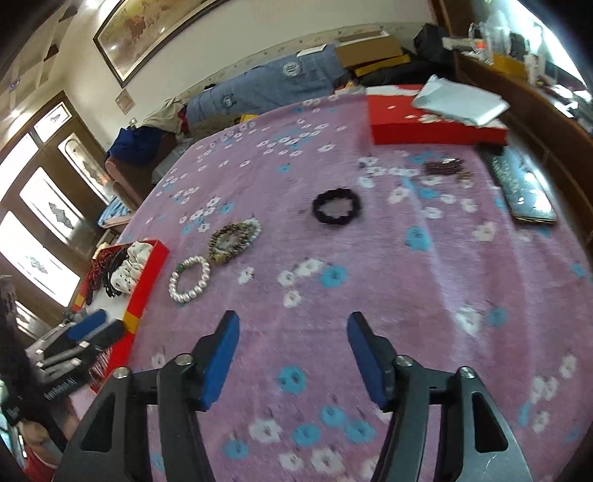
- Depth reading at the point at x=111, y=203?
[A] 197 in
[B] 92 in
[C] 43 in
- B
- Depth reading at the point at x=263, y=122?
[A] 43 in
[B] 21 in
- B
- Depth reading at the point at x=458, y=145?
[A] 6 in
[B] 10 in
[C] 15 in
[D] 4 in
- B
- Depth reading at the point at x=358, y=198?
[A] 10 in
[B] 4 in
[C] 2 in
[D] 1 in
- A
